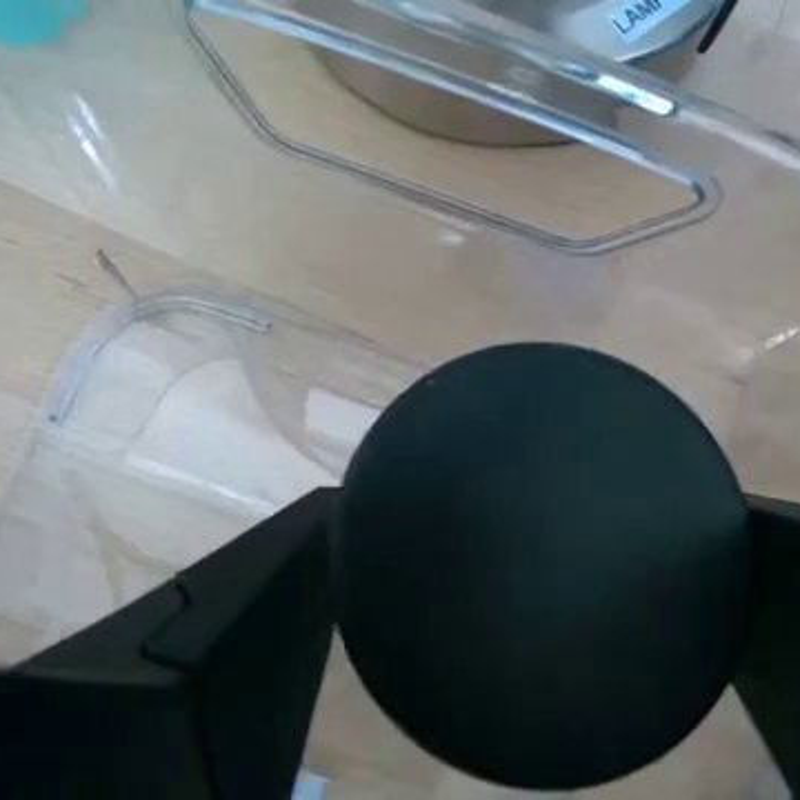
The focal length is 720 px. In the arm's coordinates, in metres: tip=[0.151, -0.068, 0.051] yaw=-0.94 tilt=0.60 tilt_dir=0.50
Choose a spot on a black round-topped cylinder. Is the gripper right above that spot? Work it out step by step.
Black round-topped cylinder: at (541, 523)
Spot straight below the gripper: (517, 519)
Offset right in the picture ≈ -0.004 m
Offset up in the picture ≈ -0.002 m
Picture right, in the arm's axes = (cos(yaw), sin(yaw)) = (cos(-0.94), sin(-0.94)) = (0.590, -0.808)
Picture up, in the arm's axes = (-sin(yaw), cos(yaw)) = (0.808, 0.590)
Move = offset right × picture right + offset up × picture up = -0.004 × (0.590, -0.808) + (-0.002) × (0.808, 0.590) = (-0.004, 0.002) m
Target = tip + move = (0.151, -0.068) + (-0.004, 0.002) = (0.147, -0.066) m
Distance to move = √((-0.004)² + 0.002²) = 0.004 m
Lined up (within 0.02 m)? 0.004 < 0.02, so yes
